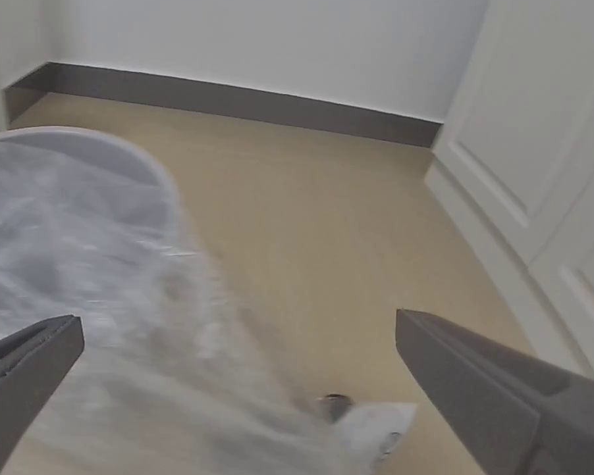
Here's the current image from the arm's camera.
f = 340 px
How far is pixel [380, 378] from where the picture was taken? In centimetres, please. Reply in plain English. Roughly 45.8 cm from the viewpoint.
Of the two, pixel [521, 220] and pixel [294, 339], which one is farther back? Reply in plain English. I think pixel [521, 220].
distance from camera to pixel [97, 152]? In centimetres, please. Reply in plain English. Maybe 28.0 cm.
Could you tell me how far apart pixel [334, 331] and pixel [97, 152] really are? In centimetres, please. Reply in plain English. Straight line: 38.3 cm.
Tell me which of pixel [276, 5] and pixel [334, 331] is more distant from the lens. Reply in plain English. The more distant is pixel [276, 5].
In three-dimensional space, how far apart are pixel [276, 5] and pixel [390, 282]? In centimetres, please. Reply in plain English. About 67.5 cm.
